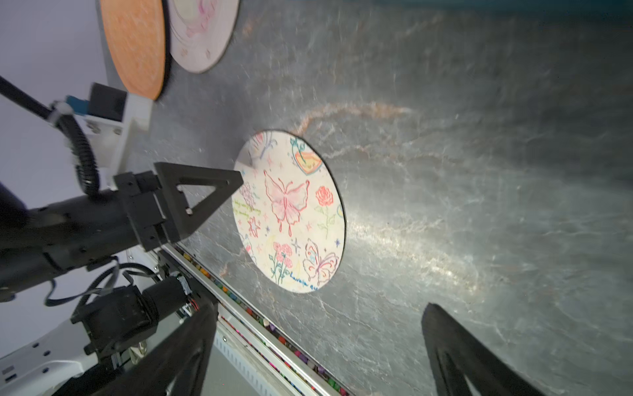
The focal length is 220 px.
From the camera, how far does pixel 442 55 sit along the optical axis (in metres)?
0.145

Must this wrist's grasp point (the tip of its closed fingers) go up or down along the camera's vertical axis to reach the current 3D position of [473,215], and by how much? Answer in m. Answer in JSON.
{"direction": "up", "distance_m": 0.037}

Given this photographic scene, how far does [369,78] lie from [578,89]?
117mm

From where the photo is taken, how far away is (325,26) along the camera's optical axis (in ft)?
0.596

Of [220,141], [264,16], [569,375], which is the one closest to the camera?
[569,375]

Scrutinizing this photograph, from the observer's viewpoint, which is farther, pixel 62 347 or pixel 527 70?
pixel 62 347

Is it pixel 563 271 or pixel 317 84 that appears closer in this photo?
pixel 563 271

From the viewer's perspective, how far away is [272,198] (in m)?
0.260

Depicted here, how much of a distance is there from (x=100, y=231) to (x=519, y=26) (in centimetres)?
31.8

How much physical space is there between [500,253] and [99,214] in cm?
31.0

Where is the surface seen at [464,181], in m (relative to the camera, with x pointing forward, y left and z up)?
(0.154, -0.103, 0.009)

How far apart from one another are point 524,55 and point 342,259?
0.629 feet

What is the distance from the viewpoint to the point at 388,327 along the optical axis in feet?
0.704

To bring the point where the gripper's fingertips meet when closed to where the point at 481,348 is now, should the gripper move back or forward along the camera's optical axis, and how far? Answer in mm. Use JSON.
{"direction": "back", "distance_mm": 23}

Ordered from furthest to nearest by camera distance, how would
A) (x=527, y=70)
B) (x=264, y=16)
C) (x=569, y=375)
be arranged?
(x=264, y=16) → (x=569, y=375) → (x=527, y=70)

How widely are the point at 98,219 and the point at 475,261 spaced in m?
0.298

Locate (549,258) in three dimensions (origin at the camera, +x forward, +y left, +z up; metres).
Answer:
(0.139, -0.147, -0.038)

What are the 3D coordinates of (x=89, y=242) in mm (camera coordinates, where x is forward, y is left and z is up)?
(177, 181, -36)

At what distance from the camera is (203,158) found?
0.321 m

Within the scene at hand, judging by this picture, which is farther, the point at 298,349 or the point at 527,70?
the point at 298,349

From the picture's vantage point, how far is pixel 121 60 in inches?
15.06

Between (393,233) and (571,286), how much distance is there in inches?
4.26

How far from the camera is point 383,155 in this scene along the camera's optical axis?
0.591 ft

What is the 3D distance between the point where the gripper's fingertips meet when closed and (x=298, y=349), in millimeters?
273

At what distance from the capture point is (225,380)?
0.449 metres

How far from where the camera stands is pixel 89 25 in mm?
412

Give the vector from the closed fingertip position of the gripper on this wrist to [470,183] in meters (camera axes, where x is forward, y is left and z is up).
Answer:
(0.057, -0.105, 0.057)
